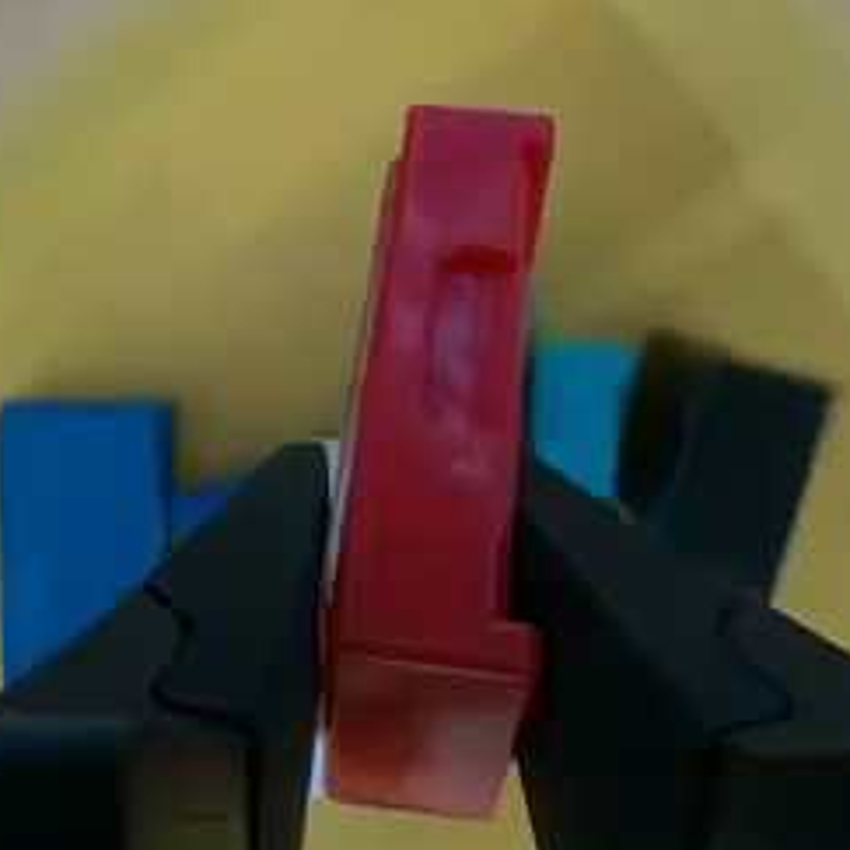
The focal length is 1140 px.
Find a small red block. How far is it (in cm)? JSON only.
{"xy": [438, 323], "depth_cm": 8.7}
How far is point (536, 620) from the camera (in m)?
0.084
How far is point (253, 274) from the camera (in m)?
0.236
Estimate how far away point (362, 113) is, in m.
0.231
